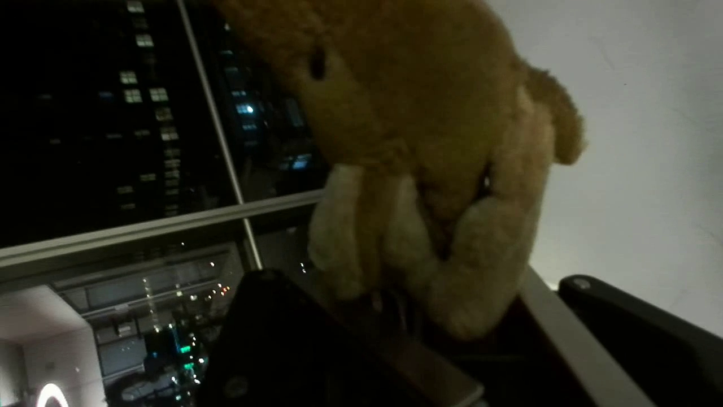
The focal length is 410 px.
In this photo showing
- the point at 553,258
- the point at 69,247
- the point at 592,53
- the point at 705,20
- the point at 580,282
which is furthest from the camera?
the point at 69,247

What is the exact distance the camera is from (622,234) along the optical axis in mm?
295

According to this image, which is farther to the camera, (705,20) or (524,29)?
(524,29)

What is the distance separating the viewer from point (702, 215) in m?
0.253

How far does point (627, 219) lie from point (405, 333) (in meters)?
0.266

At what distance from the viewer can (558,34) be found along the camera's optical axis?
12.26 inches

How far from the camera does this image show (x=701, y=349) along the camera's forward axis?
4.25 inches

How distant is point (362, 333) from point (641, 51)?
279 millimetres

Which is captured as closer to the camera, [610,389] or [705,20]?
[610,389]

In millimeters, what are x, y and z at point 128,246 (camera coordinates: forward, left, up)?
(1443, 815, -143)

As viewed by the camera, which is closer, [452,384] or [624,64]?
[452,384]

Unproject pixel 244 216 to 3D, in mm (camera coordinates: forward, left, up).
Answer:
(1584, 453, -40)

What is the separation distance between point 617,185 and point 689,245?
0.057m

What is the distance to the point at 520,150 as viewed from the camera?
3.41 inches

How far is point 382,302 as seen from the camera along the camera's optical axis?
0.345 ft

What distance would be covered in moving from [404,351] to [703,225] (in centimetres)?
26.1

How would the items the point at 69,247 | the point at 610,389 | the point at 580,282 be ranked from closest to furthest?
the point at 610,389 → the point at 580,282 → the point at 69,247

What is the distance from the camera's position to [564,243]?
335 mm

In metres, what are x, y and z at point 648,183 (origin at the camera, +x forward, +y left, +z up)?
(0.277, -0.191, 0.015)

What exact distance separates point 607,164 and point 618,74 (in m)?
0.062

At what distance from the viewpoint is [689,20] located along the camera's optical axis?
0.243 metres

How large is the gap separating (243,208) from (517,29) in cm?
138.8

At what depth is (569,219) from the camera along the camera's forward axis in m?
0.329
